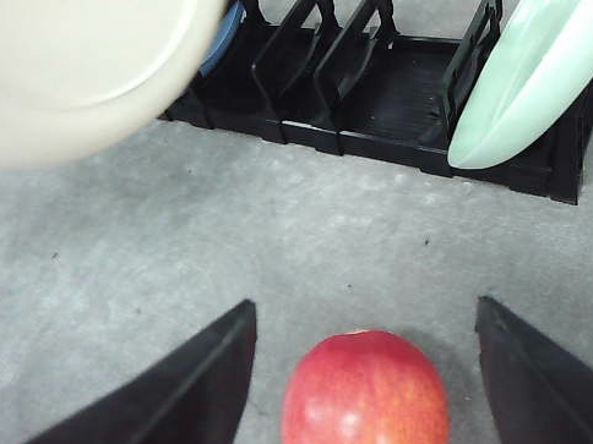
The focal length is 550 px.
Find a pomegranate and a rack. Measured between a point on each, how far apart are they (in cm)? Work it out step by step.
Pomegranate: pixel (365, 404), depth: about 23.0 cm
Rack: pixel (391, 94), depth: about 42.4 cm
Gap across the image: about 16.1 cm
Depth gap = 42.4 - 23.0 = 19.4 cm
Distance = sqrt(gap across the image^2 + depth gap^2) = sqrt(16.1^2 + 19.4^2) = 25.2 cm
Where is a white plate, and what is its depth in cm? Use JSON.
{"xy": [86, 9], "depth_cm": 29.0}
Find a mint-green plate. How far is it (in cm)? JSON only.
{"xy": [569, 21], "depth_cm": 21.5}
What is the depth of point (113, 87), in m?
0.299
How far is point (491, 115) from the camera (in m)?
0.329
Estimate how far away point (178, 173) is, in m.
0.454
